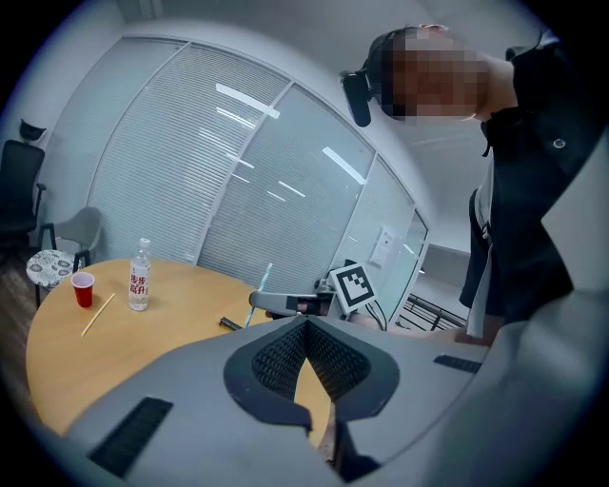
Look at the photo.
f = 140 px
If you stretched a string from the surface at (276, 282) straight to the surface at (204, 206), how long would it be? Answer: 81.0 cm
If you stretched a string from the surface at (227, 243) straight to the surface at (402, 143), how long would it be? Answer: 247.1 cm
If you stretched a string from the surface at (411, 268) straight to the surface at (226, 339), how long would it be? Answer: 295.2 cm
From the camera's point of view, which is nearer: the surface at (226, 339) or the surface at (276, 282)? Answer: The surface at (226, 339)
